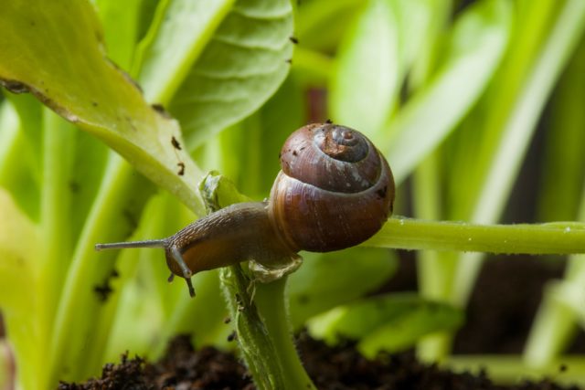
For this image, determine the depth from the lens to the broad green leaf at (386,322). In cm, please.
approx. 23.0 cm
